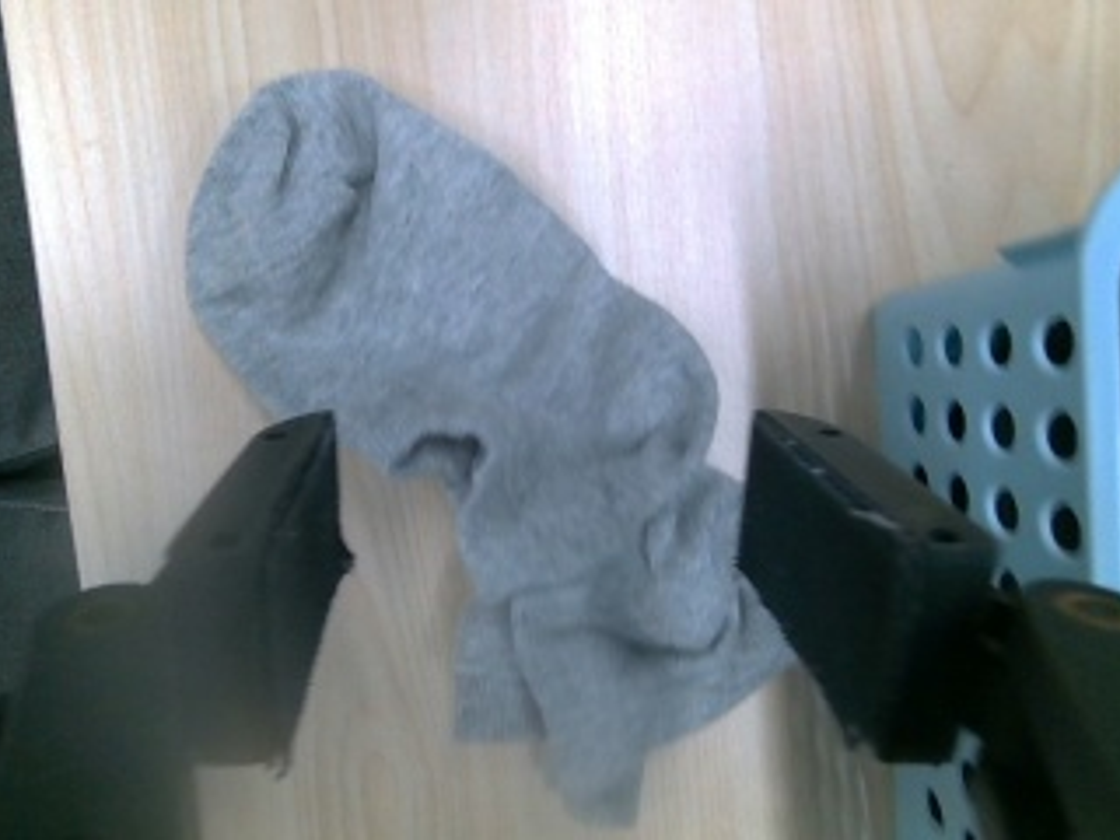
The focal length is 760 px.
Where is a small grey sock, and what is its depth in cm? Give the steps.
Position in the image: (407, 302)
Edges: (288, 82), (697, 727)
Apparent size = √((697 - 288)² + (727 - 82)²) = 764 px
Actual size ≈ 18.3 cm
Depth = focal length × actual size / apparent size = 760 × 18.3 / 764 = 18.2 cm
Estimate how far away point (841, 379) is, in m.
0.189
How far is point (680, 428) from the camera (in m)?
0.172
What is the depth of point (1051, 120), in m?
0.183
